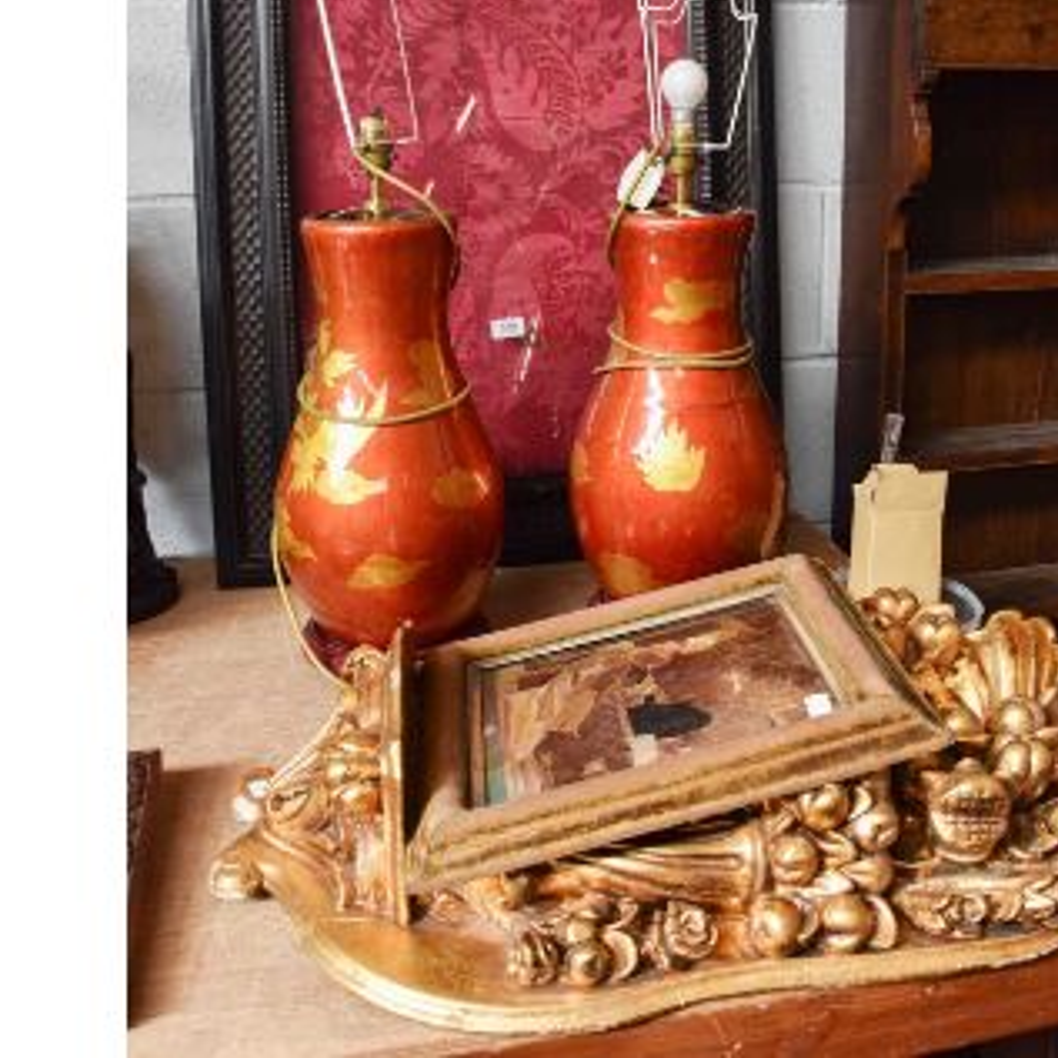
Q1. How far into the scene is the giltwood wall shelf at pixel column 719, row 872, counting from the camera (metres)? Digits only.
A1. 1.594

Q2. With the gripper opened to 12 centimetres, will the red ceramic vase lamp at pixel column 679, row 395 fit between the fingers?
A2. No.

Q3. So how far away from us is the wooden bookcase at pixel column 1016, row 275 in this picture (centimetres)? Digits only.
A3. 233.8

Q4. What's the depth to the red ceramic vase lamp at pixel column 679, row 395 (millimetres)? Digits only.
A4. 1943

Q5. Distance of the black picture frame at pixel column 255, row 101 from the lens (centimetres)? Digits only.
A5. 217.5

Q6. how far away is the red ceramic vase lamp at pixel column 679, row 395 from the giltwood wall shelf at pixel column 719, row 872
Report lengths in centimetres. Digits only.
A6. 50.7

